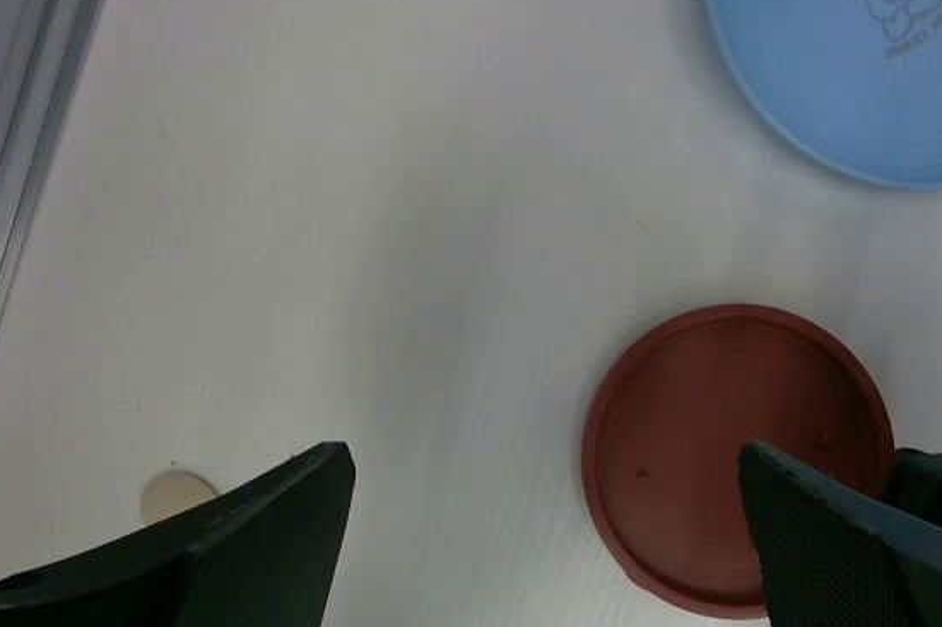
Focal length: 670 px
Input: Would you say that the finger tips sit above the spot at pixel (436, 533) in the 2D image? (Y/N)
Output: Y
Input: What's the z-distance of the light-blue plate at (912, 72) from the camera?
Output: 0.31 meters
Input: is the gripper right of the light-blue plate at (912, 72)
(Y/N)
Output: N
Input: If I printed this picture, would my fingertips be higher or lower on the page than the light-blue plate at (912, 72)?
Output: lower
